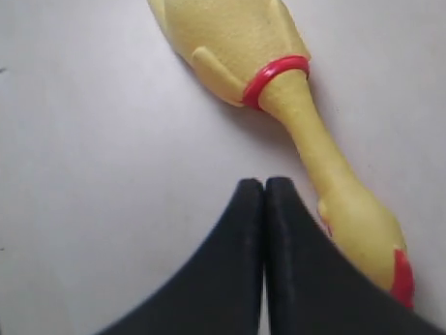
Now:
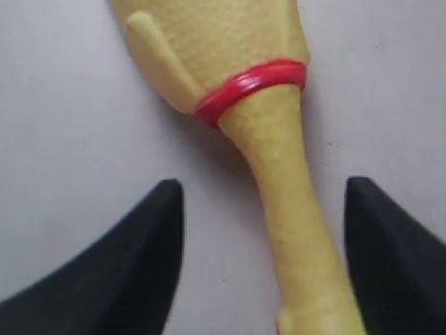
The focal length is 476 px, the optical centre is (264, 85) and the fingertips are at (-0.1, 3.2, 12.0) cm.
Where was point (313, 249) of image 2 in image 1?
[328, 158]
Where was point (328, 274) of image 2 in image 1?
[340, 170]
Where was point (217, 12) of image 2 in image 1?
[243, 36]
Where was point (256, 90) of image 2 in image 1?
[276, 75]
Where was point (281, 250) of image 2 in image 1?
[309, 163]
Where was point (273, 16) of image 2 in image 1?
[278, 32]
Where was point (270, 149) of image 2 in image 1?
[291, 107]
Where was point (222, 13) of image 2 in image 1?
[246, 35]
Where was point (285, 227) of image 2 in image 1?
[310, 149]
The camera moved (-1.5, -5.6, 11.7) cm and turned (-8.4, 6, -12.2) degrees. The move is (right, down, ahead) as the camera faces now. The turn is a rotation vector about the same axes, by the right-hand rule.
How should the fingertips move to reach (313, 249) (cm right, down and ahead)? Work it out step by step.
Match in image 1: (328, 158)
Lens distortion: small
Without the rotation = (328, 158) rotated by (8.4, -6, 12.2) degrees = (268, 94)
Disparity in y = 94 − 249 = -155 px
Pixels from centre = 94 − 85 = 9 px
Depth = (focal length × move down − pixels from centre × move ahead) ÷ disparity = (476 × (-5.6) − 9 × 11.7) ÷ (-155) = (-2665.6 − 105.3) ÷ (-155) = -2770.9 ÷ (-155) = 17.9 cm
Right of the camera = (x − centre x) × depth ÷ focal length = (313 − 264) × 17.9 ÷ 476 = 1.8 cm
Down from the camera = (y − centre y) × depth ÷ focal length = (249 − 85) × 17.9 ÷ 476 = 6.2 cm
From the fingertips = (right, down, depth) − fingertips = (1.8, 6.2, 17.9) − (-0.1, 3.2, 12.0) = (1.9, 3.0, 5.9) cm
If I closed now, would that point be between the fingertips? no
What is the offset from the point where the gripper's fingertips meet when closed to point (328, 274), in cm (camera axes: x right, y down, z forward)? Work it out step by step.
Match in image 1: (340, 170)
Lens distortion: small
Without the rotation = (340, 170) rotated by (8.4, -6, 12.2) degrees = (277, 108)
Disparity in y = 108 − 274 = -166 px
Pixels from centre = 108 − 85 = 23 px
Depth = (focal length × move down − pixels from centre × move ahead) ÷ disparity = (476 × (-5.6) − 23 × 11.7) ÷ (-166) = (-2665.6 − 269.1) ÷ (-166) = -2934.7 ÷ (-166) = 17.7 cm
Right of the camera = (x − centre x) × depth ÷ focal length = (328 − 264) × 17.7 ÷ 476 = 2.4 cm
Down from the camera = (y − centre y) × depth ÷ focal length = (274 − 85) × 17.7 ÷ 476 = 7.0 cm
From the fingertips = (right, down, depth) − fingertips = (2.4, 7.0, 17.7) − (-0.1, 3.2, 12.0) = (2.5, 3.8, 5.7) cm
If I closed now, would that point be between the fingertips? no
